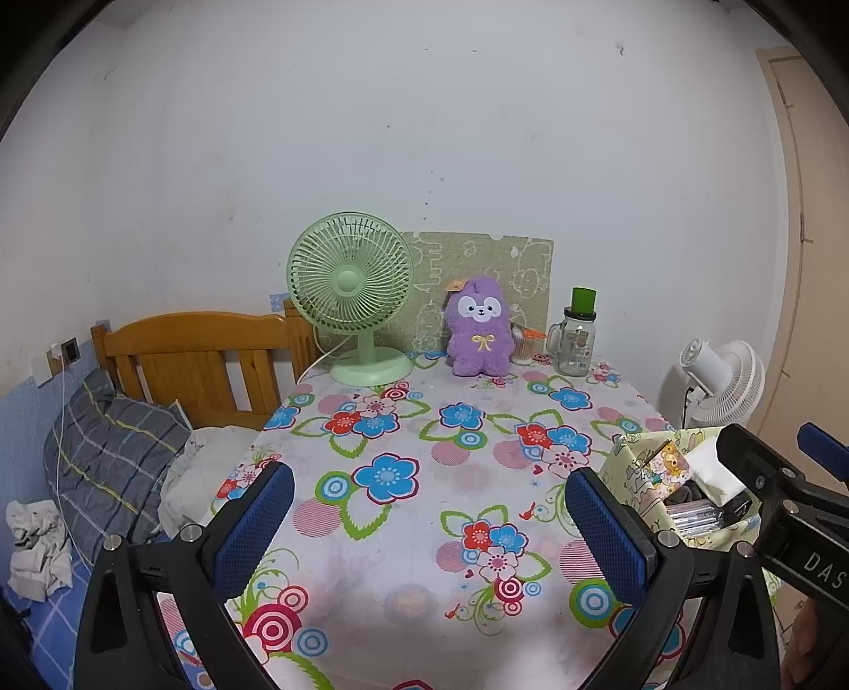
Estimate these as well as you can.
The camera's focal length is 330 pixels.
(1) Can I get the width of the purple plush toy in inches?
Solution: 5.2
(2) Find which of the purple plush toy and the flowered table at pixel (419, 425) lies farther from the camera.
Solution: purple plush toy
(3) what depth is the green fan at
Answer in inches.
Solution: 19.9
